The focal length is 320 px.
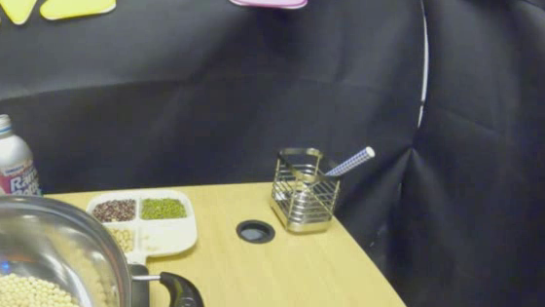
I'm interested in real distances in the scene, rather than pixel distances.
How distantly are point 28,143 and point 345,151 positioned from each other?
0.699 metres

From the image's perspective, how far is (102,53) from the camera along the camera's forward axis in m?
0.513

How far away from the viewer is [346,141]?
72.4 cm

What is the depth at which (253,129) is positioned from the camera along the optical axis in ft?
2.157

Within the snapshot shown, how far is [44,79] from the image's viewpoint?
48.2cm

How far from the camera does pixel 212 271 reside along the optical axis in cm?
32.2

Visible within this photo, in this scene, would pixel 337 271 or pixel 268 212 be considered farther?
pixel 268 212

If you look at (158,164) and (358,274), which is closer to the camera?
(358,274)

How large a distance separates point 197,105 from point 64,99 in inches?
10.40

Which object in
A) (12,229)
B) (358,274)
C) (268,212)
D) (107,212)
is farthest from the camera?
(268,212)

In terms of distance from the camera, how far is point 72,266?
0.640 ft

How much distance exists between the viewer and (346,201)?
785 millimetres

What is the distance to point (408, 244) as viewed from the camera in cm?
78.3

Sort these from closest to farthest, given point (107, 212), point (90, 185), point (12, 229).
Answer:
point (12, 229) → point (107, 212) → point (90, 185)

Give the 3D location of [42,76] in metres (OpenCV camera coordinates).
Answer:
(-0.422, -0.200, 0.478)

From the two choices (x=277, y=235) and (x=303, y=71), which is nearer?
(x=277, y=235)

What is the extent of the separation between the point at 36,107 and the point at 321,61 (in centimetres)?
59.7

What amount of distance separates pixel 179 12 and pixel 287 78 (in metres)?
0.259

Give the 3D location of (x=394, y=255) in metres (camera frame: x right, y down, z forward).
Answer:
(0.378, 0.301, 0.824)

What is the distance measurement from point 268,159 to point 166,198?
0.933 ft

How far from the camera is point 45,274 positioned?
194 mm

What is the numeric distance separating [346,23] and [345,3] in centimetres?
6.0

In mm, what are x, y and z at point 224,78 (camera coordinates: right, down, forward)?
(-85, -169, 604)
